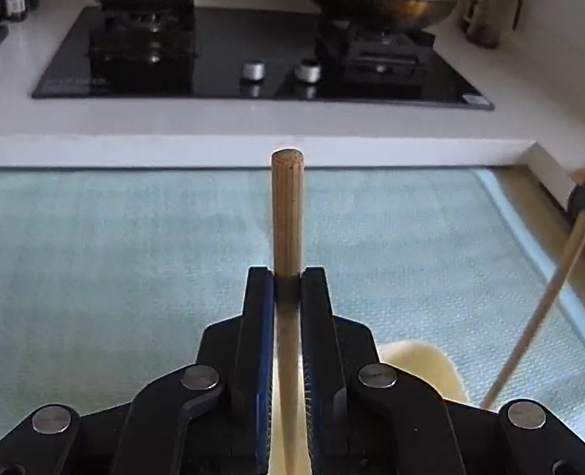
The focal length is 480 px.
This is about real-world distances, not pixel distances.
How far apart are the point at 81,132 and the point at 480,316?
1.705 ft

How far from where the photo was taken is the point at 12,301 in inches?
16.60

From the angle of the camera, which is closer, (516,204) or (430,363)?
(430,363)

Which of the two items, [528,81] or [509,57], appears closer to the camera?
[528,81]

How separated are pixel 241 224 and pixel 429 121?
344mm

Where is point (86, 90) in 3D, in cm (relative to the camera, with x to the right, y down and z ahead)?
(-29.2, -20.0, 61.3)

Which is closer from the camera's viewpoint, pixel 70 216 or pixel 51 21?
pixel 70 216

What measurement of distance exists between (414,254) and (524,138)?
1.038ft

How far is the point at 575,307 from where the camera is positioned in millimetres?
527

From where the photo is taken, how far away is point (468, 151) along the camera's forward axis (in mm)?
687

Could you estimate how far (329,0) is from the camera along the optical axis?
733mm

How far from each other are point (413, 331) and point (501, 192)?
318mm

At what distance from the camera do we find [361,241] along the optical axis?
22.34 inches

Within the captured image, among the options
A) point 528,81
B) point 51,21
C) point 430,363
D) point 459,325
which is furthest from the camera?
point 528,81

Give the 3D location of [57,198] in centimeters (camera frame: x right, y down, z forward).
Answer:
(-28.5, -4.0, 53.5)

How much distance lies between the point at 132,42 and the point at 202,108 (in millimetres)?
204

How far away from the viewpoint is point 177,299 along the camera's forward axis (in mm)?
467

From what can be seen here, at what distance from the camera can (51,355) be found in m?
0.392

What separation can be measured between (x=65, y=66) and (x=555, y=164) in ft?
2.567

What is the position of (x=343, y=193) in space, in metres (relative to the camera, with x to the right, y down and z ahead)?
(0.066, -0.057, 0.622)

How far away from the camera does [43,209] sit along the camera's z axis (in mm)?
519

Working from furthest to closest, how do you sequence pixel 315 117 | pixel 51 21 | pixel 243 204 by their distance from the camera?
1. pixel 51 21
2. pixel 315 117
3. pixel 243 204

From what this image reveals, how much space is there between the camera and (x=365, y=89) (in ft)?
2.418
